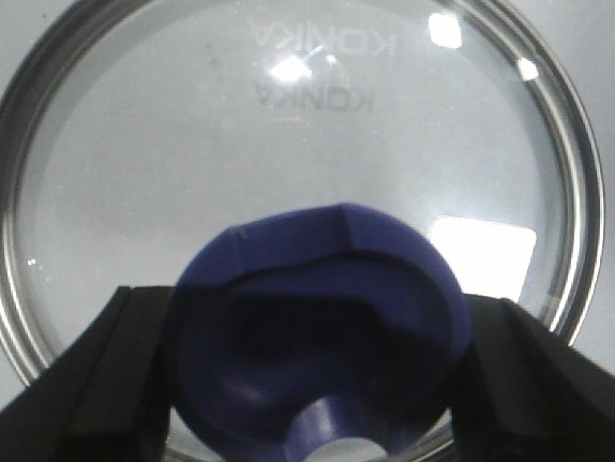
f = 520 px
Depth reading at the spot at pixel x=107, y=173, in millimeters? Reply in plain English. Around 151 millimetres.
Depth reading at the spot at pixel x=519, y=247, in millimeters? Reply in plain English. Around 164 millimetres.
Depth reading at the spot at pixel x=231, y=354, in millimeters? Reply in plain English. Around 91 millimetres.
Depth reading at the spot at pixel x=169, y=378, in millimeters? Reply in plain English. Around 91 millimetres.
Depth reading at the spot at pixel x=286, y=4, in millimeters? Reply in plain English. Around 140 millimetres.
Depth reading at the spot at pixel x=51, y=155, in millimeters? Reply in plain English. Around 149 millimetres.
